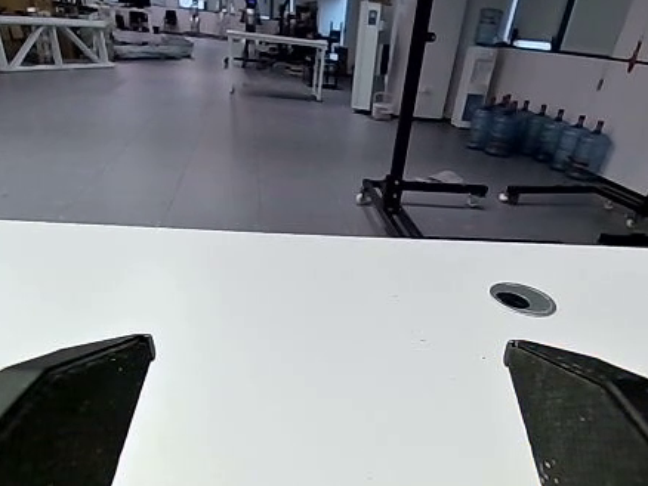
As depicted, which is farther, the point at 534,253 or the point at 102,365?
the point at 534,253

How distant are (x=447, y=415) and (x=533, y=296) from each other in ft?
0.655

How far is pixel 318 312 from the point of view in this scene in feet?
1.157

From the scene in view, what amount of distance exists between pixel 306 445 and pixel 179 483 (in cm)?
6.6

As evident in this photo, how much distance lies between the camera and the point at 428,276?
1.392ft

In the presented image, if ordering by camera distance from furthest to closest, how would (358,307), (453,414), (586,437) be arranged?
(358,307) → (453,414) → (586,437)

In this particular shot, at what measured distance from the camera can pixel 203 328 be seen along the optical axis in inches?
12.64

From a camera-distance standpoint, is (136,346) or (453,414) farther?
(453,414)

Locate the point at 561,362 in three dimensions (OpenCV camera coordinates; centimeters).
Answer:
(4.2, 2.1, 7.5)

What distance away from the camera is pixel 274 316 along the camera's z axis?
0.341 meters

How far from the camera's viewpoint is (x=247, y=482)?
207 millimetres

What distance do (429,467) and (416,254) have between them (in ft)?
0.887

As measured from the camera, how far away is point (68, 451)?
0.215ft

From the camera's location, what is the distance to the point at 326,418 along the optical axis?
0.819 feet

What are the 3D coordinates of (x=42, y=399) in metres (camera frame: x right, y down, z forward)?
(-0.039, 0.022, 0.061)

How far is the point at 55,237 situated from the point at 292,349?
0.266 m

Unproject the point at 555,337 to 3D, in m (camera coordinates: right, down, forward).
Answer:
(0.188, 0.076, 0.350)

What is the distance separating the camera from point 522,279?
439 millimetres

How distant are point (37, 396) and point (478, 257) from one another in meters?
0.462

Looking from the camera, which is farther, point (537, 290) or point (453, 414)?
point (537, 290)

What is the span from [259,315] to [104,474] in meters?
0.268

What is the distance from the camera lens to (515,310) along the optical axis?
38.2 cm

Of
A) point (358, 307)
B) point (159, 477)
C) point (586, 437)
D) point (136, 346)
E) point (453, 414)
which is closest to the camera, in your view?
point (586, 437)
